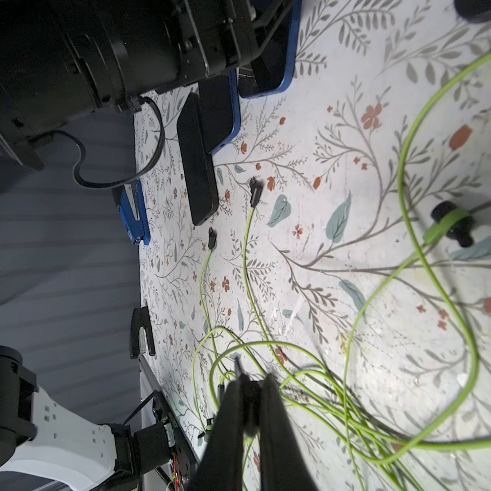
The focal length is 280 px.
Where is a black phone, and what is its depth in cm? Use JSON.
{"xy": [198, 161], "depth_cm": 33.8}
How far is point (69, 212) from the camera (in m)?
0.643
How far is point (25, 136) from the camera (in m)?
0.144
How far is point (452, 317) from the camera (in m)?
0.128
